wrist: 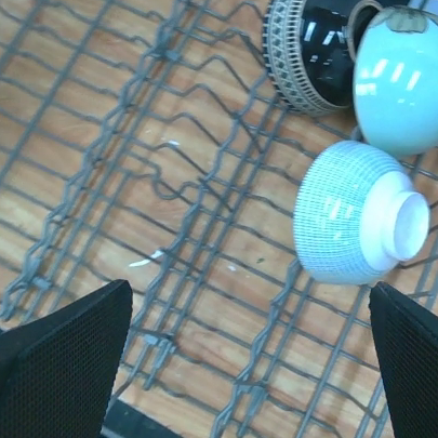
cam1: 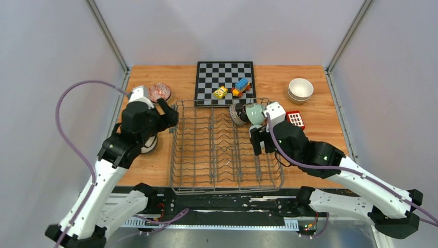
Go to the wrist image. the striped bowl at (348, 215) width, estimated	3.8 inches.
